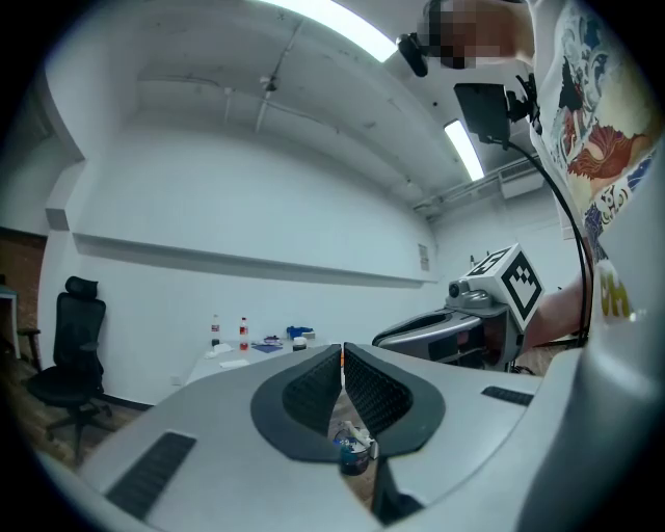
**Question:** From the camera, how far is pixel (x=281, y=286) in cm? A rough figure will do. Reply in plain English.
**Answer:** In this image, the depth of pixel (x=281, y=286) is roughly 154 cm.

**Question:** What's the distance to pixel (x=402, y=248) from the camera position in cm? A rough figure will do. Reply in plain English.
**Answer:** The distance from the camera to pixel (x=402, y=248) comes out to 261 cm.

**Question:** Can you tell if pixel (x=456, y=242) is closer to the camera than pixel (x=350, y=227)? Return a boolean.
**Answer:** False

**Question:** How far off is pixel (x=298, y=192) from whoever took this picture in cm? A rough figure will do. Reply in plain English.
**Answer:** Measured from the camera, pixel (x=298, y=192) is 168 cm away.

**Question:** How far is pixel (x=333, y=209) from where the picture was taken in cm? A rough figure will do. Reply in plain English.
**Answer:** Pixel (x=333, y=209) appears at a camera distance of 191 cm.

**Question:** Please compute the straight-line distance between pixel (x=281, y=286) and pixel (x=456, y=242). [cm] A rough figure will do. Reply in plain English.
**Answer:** Straight-line distance, pixel (x=281, y=286) to pixel (x=456, y=242): 363 cm.

